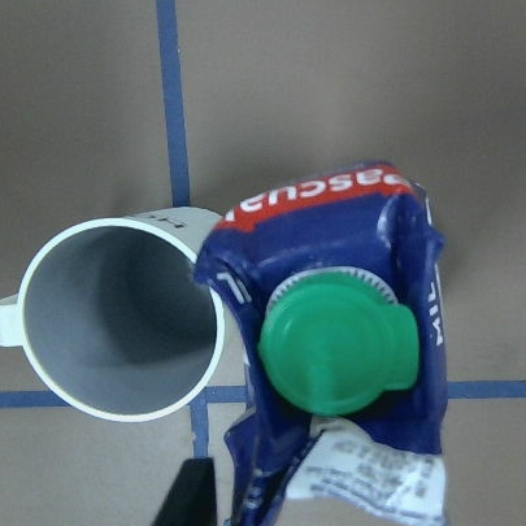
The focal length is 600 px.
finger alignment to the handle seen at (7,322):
left by 14.3 cm / up by 2.1 cm
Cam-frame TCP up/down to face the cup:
up
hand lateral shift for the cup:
left by 11.8 cm
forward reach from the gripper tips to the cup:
14.0 cm
